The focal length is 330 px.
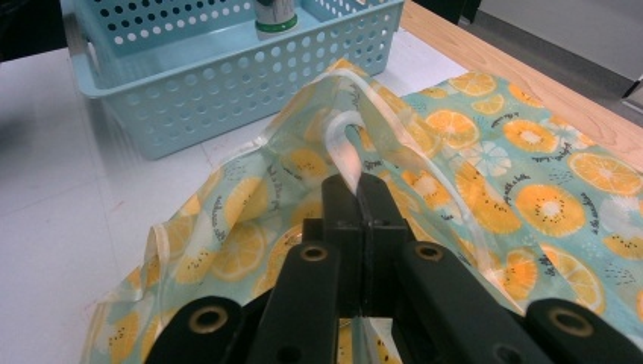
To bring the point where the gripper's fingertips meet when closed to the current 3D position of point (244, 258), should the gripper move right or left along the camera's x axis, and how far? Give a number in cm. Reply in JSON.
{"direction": "left", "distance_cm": 6.3}

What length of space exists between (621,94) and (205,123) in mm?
1657

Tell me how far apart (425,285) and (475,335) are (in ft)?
0.044

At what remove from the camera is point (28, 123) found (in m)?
0.332

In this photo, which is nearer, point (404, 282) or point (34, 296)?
point (404, 282)

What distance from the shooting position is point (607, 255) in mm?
228

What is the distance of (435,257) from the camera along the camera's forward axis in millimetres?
72

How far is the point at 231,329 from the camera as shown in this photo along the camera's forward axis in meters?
0.054

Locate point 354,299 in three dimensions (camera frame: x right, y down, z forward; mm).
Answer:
(8, 29, 82)

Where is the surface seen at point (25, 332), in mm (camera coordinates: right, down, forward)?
(-189, 97, 210)

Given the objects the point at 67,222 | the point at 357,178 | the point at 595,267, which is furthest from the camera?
the point at 67,222

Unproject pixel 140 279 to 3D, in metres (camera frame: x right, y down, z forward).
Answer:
(-0.122, 0.067, 0.222)

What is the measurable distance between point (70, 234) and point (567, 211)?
0.383 metres

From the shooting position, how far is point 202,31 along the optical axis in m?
0.427

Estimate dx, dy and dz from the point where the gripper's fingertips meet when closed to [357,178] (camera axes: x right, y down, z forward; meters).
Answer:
(0.004, -0.008, 0.004)

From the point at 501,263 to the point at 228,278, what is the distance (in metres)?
0.182

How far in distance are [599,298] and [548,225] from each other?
2.15 inches

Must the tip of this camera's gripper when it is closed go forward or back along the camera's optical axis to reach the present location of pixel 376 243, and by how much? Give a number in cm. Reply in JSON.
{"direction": "back", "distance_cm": 3.3}

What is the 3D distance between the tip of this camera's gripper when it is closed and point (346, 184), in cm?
0.6

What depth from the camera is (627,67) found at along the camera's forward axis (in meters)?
1.251

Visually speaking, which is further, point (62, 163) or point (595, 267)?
point (62, 163)

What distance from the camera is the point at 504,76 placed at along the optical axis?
39.8 centimetres

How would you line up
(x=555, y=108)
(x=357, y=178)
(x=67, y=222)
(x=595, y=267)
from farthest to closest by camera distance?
(x=555, y=108)
(x=67, y=222)
(x=595, y=267)
(x=357, y=178)

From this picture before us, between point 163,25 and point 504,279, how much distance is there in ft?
1.462

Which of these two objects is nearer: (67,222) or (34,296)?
(34,296)

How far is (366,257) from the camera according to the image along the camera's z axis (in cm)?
8.2

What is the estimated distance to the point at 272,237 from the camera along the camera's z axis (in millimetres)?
239
